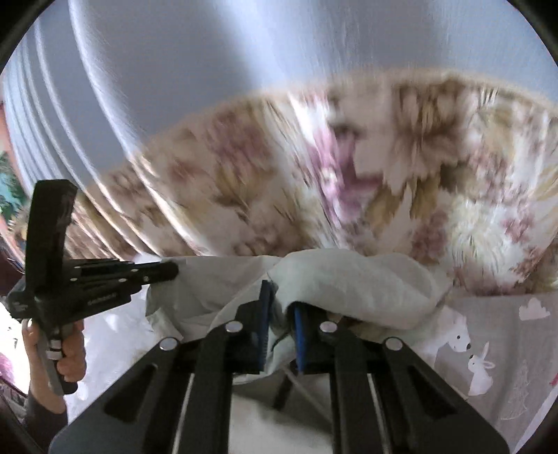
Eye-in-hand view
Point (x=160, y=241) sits 18.6 inches from the camera.
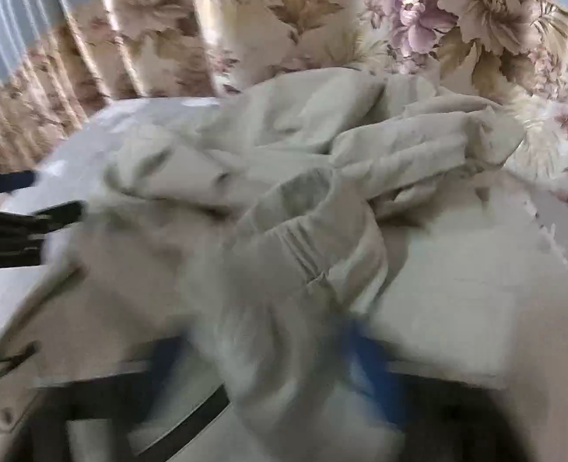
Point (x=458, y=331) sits 4.2 inches from the camera.
